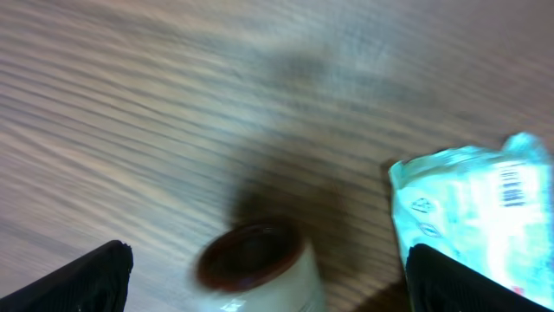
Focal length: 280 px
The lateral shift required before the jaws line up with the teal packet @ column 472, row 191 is 10.7 centimetres right.
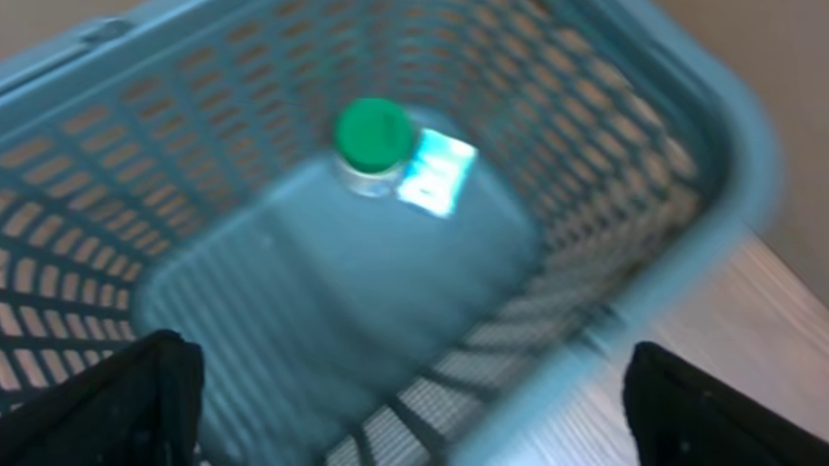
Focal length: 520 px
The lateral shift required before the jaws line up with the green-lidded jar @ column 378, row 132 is 2.8 centimetres left.
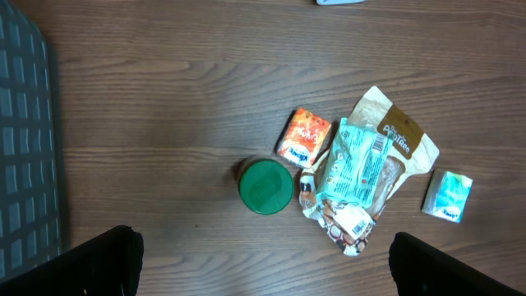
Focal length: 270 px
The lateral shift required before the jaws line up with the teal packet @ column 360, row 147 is 13.5 centimetres right.
